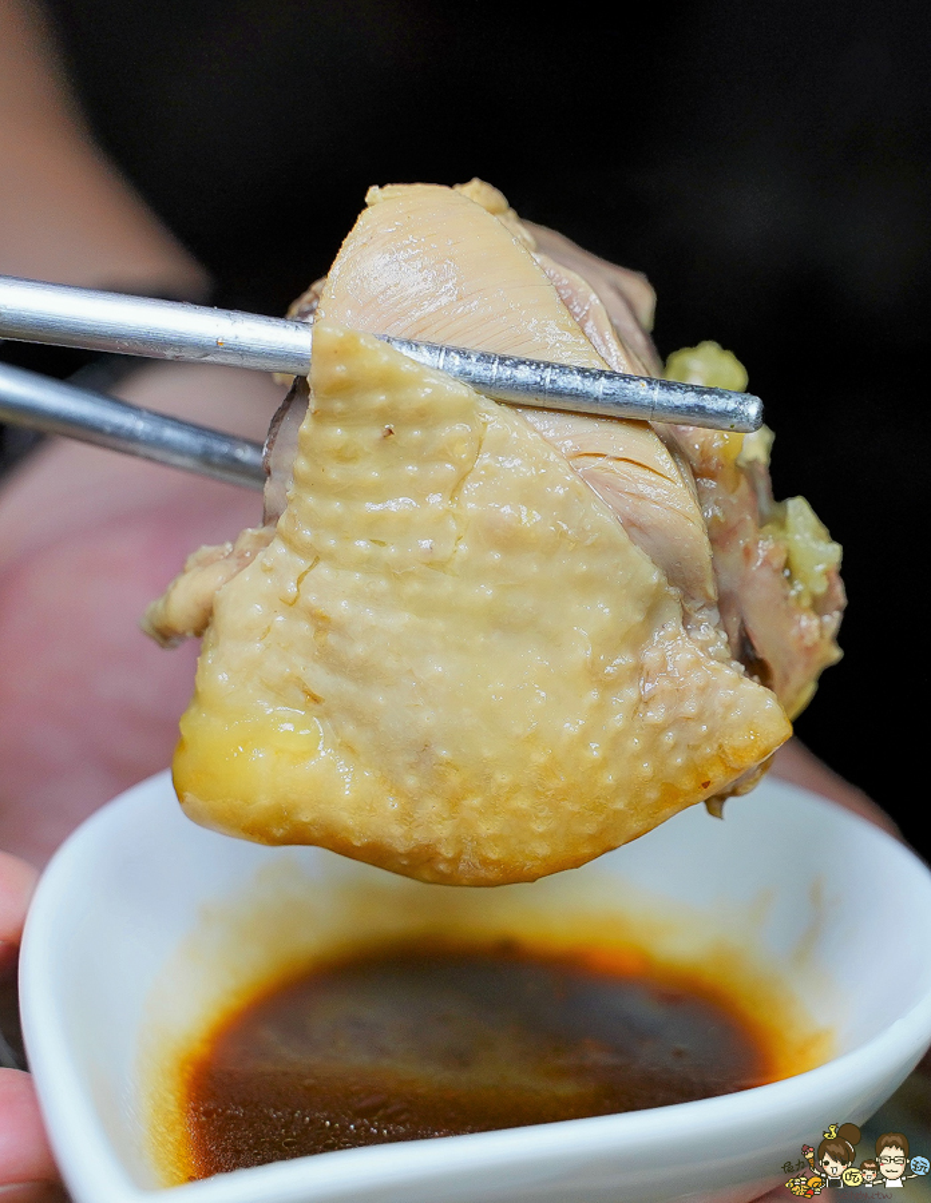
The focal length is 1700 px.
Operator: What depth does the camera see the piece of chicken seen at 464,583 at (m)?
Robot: 0.146
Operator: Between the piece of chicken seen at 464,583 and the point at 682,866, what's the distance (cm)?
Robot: 7.2
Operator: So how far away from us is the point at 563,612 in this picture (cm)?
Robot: 14.7
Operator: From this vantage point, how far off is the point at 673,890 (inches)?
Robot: 8.0
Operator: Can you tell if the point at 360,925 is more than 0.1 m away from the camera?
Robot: Yes.
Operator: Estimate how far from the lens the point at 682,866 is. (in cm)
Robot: 20.4
